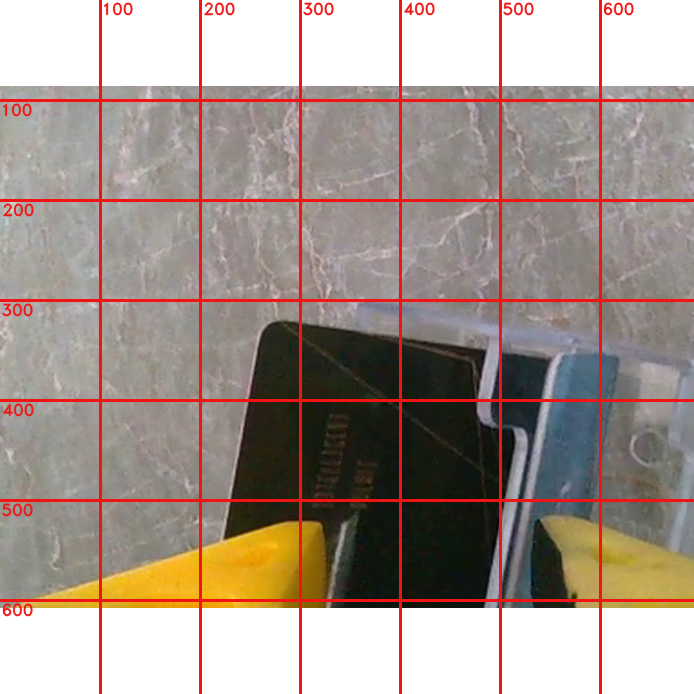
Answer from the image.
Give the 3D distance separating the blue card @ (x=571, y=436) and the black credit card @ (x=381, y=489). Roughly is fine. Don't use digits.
Three centimetres.

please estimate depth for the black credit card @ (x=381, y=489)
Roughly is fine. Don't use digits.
Eleven centimetres.

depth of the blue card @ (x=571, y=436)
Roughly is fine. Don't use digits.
Twelve centimetres.

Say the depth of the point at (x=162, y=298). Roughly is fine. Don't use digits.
Twenty-six centimetres.

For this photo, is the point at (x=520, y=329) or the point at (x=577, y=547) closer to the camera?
The point at (x=577, y=547).

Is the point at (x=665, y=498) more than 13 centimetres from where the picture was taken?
Yes.

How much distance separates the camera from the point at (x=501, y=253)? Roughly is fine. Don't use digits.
Twenty centimetres.

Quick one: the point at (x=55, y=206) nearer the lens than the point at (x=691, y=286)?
No.

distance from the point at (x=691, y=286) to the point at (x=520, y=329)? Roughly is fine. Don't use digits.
Five centimetres.

